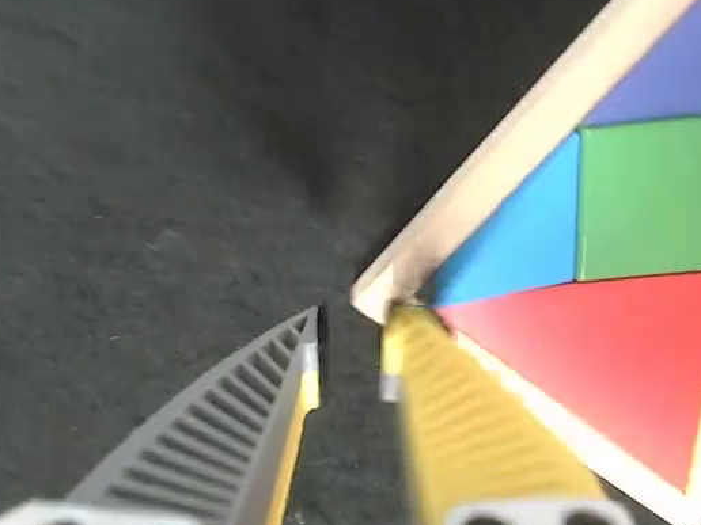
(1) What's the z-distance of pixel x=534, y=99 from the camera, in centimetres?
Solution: 11.6
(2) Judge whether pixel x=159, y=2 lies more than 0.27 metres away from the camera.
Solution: no
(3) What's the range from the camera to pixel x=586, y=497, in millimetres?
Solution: 80
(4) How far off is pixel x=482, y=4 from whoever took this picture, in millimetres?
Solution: 109
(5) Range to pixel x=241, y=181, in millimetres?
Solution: 124
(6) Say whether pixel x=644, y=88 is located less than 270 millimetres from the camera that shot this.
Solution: yes
